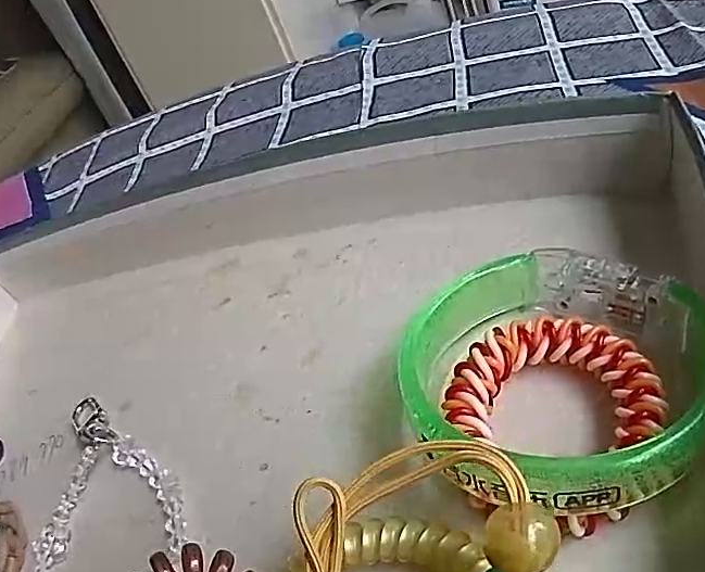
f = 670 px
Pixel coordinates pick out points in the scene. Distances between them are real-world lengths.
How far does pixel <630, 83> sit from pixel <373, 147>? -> About 0.115 meters.
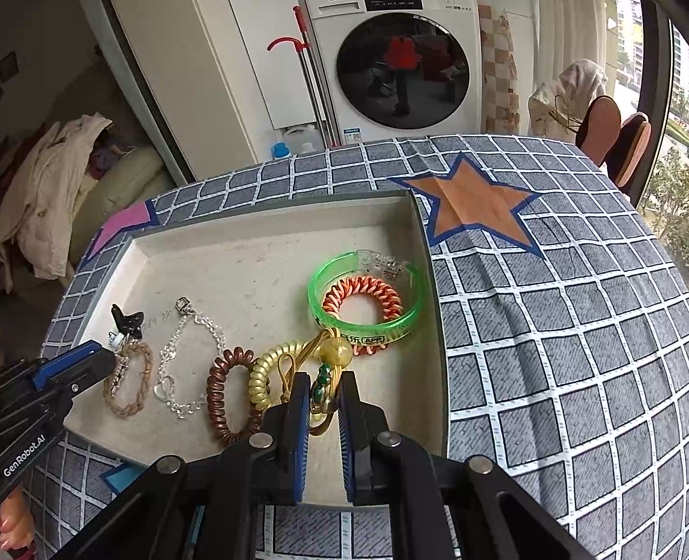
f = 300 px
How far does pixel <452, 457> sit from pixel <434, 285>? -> About 0.096 meters.
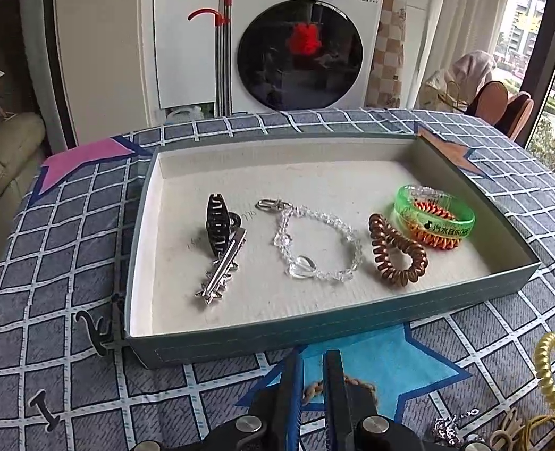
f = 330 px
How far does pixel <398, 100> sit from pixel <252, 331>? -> About 1.528 meters.
